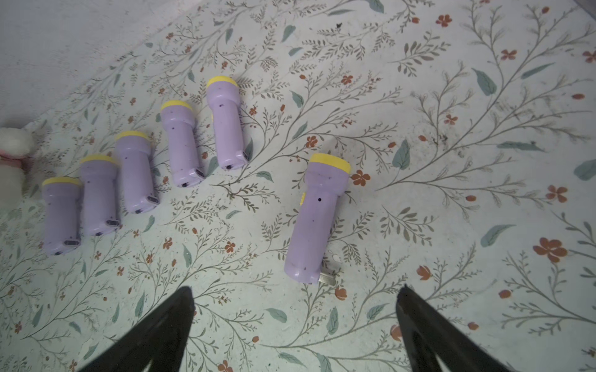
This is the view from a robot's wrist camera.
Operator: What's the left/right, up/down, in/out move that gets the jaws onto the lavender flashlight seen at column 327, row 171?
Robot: right by 3.0 centimetres, then up by 0.6 centimetres, then forward by 12.5 centimetres
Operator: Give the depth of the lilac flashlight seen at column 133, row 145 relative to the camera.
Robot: 32.5 centimetres
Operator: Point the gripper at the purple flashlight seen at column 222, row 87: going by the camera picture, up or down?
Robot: up
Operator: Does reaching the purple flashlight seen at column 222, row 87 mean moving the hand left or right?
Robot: left
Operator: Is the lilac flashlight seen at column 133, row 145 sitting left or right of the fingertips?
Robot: left
